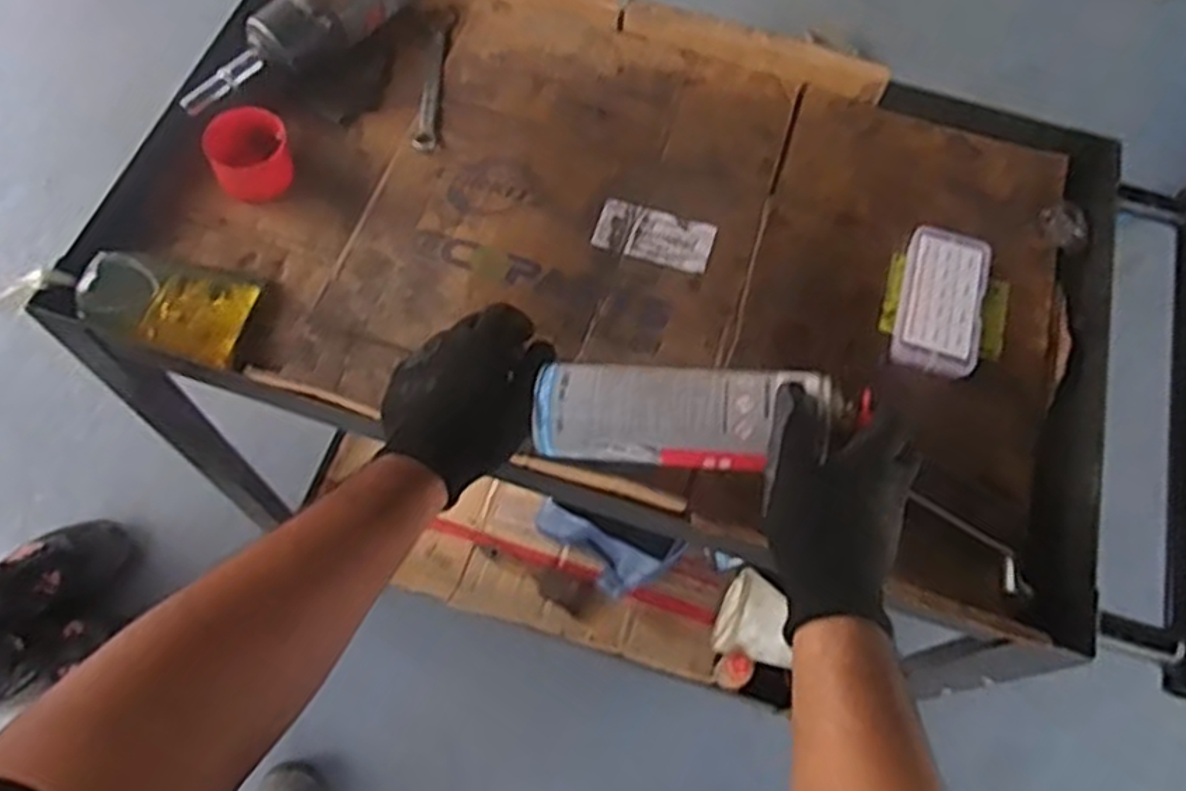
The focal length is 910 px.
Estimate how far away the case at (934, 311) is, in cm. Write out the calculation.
Opposite edges: (956, 232), (930, 373)
Real size ~ 11.7 cm
Size in pixels = sqrt((956 - 930)**2 + (373 - 232)**2) = 143 px
Distance = focal length * real size / size in pixels = 910 * 11.7 / 143 = 74.5 cm
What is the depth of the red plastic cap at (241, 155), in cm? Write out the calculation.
Opposite edges: (247, 105), (247, 203)
Real size ~ 8.4 cm
Size in pixels = 203 - 105 = 98 px
Distance = focal length * real size / size in pixels = 910 * 8.4 / 98 = 78.0 cm
